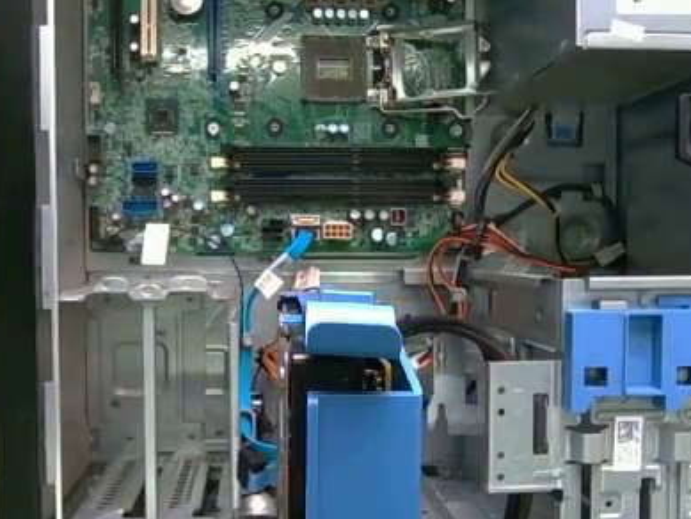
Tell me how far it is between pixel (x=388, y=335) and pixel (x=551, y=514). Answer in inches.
They're about 9.9 inches apart.
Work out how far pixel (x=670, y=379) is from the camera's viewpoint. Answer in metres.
It's roughly 0.321 metres from the lens.
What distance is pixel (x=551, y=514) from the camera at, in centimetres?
I'd say 33.3 centimetres.
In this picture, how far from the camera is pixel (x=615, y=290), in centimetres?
About 32.7 centimetres.
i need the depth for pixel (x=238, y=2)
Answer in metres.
Roughly 0.445 metres.
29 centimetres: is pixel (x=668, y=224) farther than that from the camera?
yes
